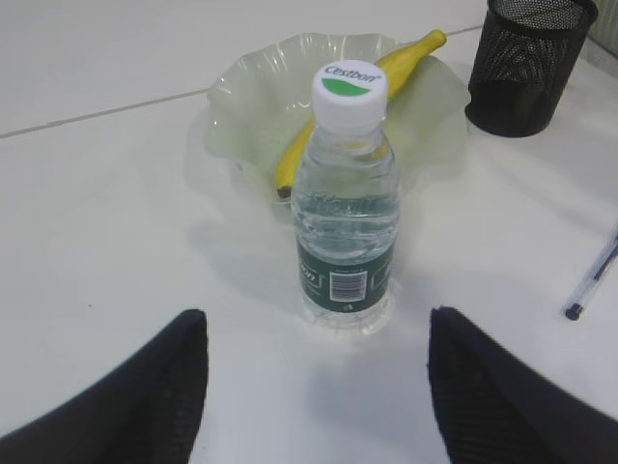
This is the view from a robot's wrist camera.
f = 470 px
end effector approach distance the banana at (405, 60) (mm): 331
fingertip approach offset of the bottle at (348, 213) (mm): 116
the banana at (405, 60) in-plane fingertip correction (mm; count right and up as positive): [78, 50]
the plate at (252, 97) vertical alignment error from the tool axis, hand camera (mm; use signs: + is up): 19
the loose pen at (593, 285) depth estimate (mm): 331
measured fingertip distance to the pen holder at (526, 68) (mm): 348
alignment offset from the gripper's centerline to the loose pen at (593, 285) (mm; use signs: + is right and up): [193, -91]
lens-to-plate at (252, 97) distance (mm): 428
